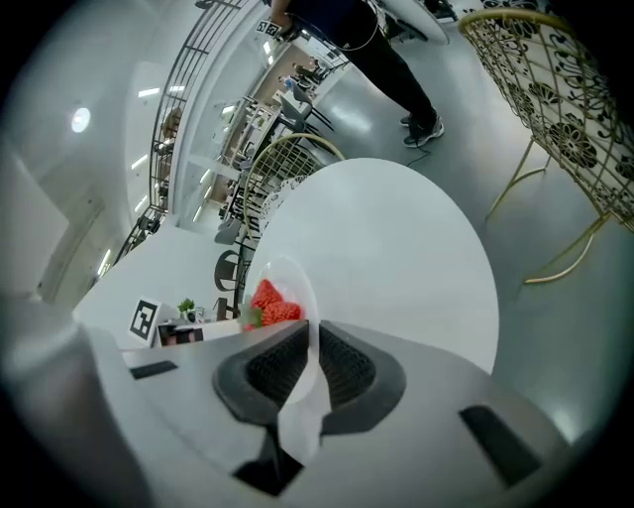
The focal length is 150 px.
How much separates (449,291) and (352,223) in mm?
116

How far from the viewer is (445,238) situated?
8.9cm

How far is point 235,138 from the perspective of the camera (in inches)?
136.57

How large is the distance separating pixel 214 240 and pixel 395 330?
7.496ft

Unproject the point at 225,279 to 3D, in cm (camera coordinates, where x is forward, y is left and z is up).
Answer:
(189.1, 127.2, -39.4)

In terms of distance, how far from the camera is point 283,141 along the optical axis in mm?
498

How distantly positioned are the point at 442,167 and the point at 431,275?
96.0 cm

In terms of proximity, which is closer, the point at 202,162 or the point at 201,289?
the point at 201,289

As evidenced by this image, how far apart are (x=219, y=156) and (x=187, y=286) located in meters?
3.91

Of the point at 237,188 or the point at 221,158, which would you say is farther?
the point at 221,158

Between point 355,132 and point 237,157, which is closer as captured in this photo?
point 355,132

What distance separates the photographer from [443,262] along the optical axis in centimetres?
8.7

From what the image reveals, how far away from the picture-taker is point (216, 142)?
3.06 m

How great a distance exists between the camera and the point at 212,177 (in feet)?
13.18

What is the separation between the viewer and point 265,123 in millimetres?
1575

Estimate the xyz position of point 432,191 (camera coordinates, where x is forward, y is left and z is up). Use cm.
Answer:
(10.4, -9.8, 5.0)

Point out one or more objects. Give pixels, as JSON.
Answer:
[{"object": "plate", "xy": [300, 397]}]

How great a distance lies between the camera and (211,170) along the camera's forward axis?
11.417 feet
